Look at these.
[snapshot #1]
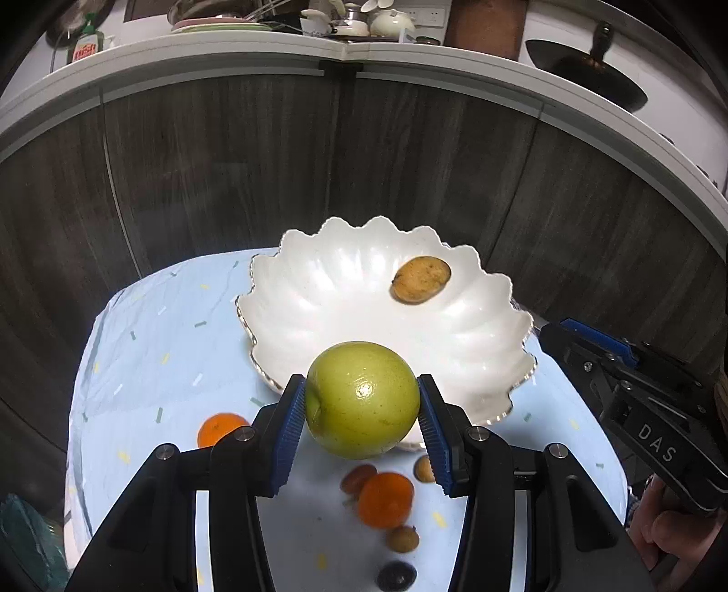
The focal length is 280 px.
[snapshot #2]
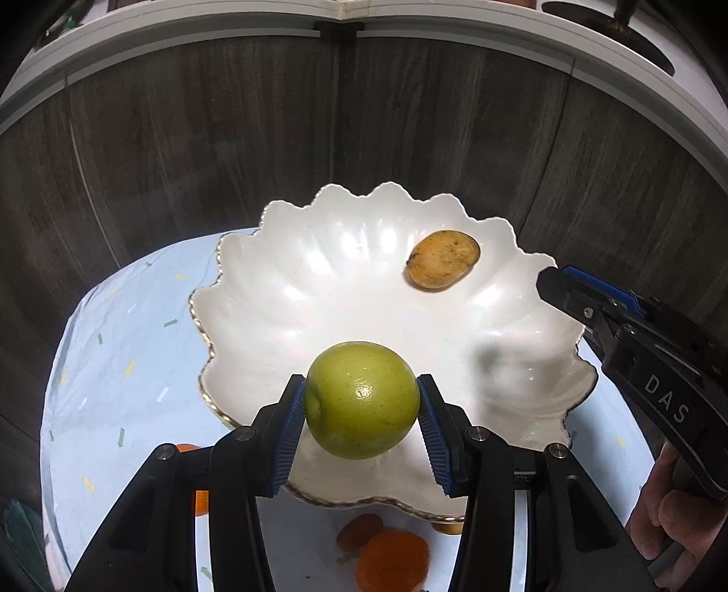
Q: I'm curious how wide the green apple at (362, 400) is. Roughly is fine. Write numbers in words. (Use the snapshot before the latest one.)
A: four centimetres
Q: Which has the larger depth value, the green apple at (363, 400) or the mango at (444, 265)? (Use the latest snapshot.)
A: the mango
